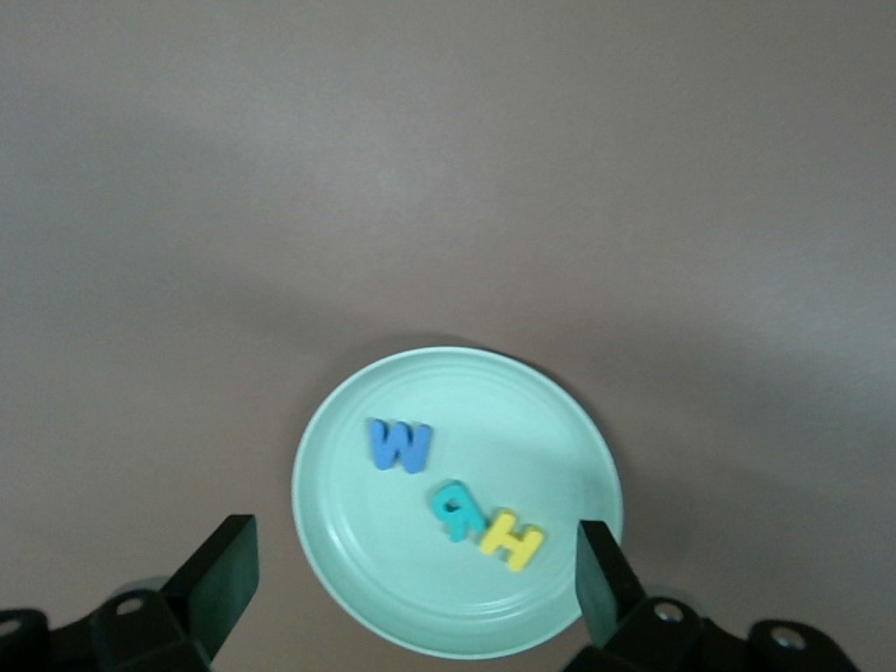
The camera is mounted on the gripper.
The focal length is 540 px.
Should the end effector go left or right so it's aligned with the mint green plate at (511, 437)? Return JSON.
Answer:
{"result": "right"}
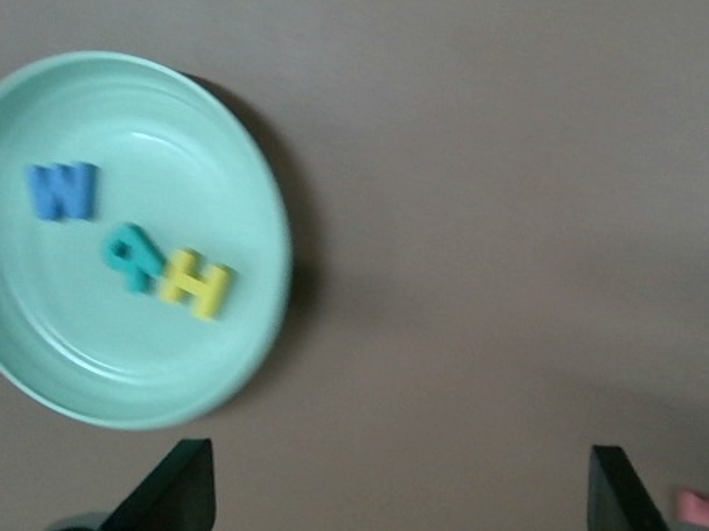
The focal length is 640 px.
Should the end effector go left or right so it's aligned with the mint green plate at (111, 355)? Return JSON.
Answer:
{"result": "left"}
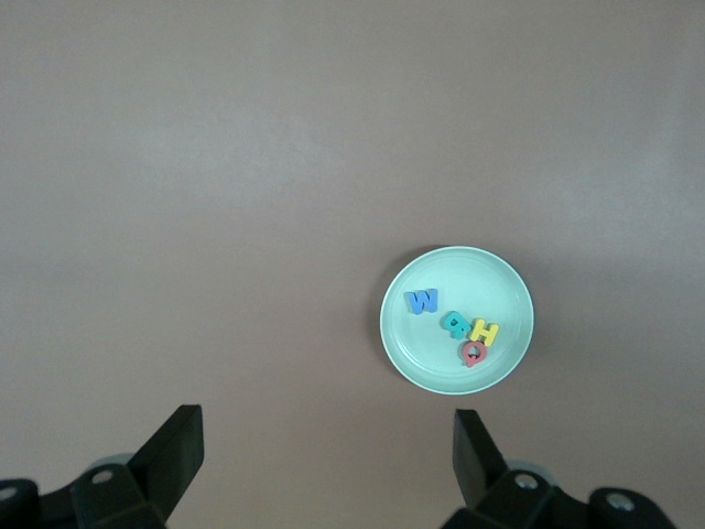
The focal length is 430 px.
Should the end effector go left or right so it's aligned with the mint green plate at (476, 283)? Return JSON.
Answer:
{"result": "right"}
